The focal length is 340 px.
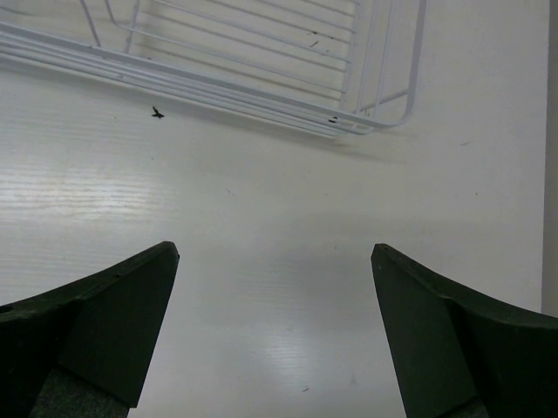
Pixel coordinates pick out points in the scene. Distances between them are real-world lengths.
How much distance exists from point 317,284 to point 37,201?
255 mm

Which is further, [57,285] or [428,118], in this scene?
[428,118]

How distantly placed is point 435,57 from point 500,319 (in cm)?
37.9

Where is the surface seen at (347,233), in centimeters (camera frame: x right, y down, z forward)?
(6.1, 2.7, 34.2)

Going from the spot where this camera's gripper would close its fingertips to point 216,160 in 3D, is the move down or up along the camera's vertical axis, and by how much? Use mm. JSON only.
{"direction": "up", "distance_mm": 61}

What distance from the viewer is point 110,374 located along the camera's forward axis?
0.322 ft

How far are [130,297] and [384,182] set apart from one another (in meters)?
0.292

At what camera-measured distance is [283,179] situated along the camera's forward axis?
0.328m

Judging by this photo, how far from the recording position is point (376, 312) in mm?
347

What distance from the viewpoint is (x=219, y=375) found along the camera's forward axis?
30.9 centimetres

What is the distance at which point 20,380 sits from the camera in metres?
0.067

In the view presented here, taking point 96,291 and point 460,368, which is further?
point 96,291

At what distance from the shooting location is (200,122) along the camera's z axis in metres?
0.312

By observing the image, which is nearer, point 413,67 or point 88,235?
point 413,67

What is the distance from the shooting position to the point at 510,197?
39.1cm

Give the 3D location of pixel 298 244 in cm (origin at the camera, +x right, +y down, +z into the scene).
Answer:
(1.1, 3.6, 33.0)

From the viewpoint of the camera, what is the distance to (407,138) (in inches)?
14.23

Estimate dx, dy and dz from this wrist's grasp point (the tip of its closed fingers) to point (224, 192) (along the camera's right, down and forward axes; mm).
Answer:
(-51, -32, 166)

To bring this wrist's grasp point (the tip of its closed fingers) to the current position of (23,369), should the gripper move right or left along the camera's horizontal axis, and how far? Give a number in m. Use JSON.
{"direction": "left", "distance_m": 0.047}

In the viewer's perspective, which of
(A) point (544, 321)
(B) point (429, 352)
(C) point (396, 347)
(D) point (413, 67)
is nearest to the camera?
(A) point (544, 321)

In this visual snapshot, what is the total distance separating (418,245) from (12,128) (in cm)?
38.8

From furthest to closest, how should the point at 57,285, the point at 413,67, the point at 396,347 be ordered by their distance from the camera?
the point at 57,285
the point at 413,67
the point at 396,347

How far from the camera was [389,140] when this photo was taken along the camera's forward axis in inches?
14.03

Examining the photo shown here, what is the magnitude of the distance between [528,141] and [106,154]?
1.491 feet

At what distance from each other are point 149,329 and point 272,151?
22.8 centimetres

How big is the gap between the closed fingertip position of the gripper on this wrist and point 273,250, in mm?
176

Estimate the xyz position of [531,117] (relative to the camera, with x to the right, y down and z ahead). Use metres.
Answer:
(0.290, -0.106, 0.401)
